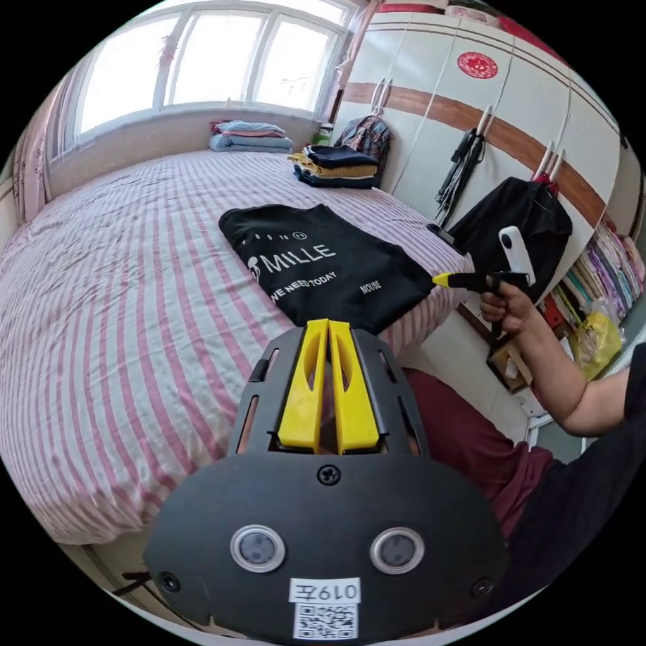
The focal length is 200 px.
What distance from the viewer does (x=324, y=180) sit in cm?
104.2

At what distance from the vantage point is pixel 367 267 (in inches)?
20.28

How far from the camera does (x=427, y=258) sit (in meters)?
0.733

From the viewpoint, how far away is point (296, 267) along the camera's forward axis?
0.465 metres

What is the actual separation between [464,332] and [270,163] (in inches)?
103.28

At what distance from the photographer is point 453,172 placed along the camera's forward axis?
142.7 centimetres

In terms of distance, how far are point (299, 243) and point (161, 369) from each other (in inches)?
18.36

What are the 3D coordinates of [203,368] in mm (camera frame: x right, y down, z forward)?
(-196, 74, 288)

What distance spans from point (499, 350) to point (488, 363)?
193mm

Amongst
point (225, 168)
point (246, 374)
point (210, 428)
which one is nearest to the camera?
point (210, 428)

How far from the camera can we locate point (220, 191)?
765 mm

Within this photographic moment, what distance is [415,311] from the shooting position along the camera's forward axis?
0.516 m

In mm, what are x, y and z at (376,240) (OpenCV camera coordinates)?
(178, -273, 613)

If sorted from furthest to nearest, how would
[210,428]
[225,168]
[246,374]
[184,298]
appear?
1. [225,168]
2. [184,298]
3. [246,374]
4. [210,428]

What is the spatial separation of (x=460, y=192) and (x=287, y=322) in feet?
7.548

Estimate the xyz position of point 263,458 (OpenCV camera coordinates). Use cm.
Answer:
(-1.8, 4.1, 5.1)

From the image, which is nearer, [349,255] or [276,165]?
[349,255]

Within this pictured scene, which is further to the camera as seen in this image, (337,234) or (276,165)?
(276,165)

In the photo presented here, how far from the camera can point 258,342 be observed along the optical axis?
0.341 m

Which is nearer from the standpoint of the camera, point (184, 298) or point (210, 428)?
point (210, 428)

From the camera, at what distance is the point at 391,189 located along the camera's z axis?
6.859 feet

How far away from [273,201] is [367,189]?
803 millimetres

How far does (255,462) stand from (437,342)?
6.806ft
